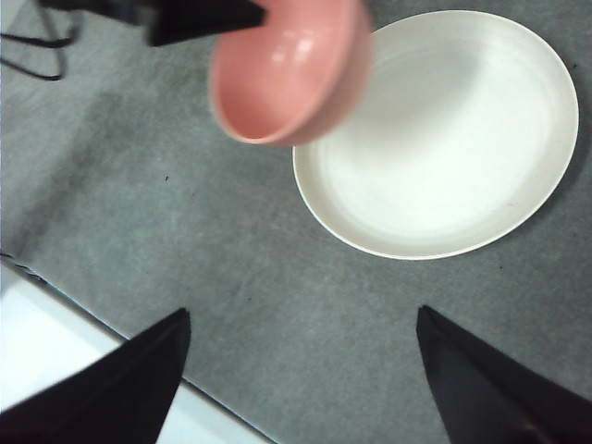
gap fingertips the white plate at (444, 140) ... 24 cm
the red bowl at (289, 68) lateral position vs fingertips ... 1 cm to the left
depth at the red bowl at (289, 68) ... 32 cm
